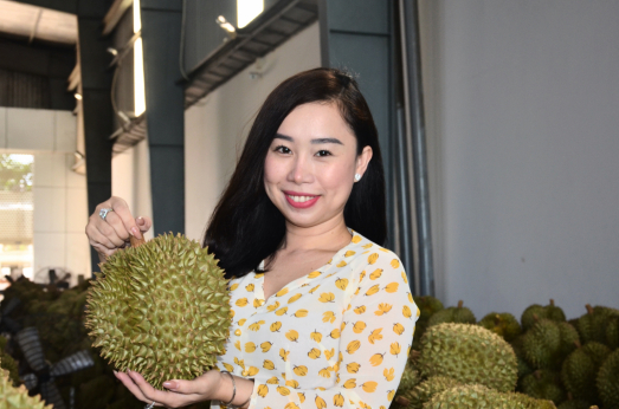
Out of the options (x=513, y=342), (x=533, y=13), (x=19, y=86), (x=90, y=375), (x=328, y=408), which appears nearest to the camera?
(x=328, y=408)

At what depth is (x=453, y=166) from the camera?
5.46 meters

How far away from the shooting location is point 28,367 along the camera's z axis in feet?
16.1

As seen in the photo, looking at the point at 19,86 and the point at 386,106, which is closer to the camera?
the point at 386,106

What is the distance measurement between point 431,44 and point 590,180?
2115mm

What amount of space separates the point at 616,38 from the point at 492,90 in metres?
1.16

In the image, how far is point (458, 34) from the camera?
5.40 metres

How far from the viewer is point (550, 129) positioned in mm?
4473

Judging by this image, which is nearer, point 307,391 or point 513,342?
point 307,391

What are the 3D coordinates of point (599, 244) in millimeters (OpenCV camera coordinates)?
(1807, 247, 4110)

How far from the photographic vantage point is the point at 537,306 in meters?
3.23

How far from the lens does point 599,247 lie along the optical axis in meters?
4.11

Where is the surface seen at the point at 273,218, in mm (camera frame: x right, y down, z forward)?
(-98, 38, 1825)

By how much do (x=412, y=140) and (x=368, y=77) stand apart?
0.63 m

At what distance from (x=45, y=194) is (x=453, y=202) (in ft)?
51.7

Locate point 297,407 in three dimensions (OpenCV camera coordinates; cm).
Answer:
(-2, 43, 138)

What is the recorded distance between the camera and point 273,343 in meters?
1.53

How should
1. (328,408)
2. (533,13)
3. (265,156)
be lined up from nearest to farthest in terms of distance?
(328,408) < (265,156) < (533,13)

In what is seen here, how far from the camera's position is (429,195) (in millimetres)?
5503

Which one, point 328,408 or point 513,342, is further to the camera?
point 513,342

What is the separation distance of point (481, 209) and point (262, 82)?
5.18 metres

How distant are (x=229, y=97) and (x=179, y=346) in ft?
32.7

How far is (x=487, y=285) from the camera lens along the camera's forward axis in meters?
5.16
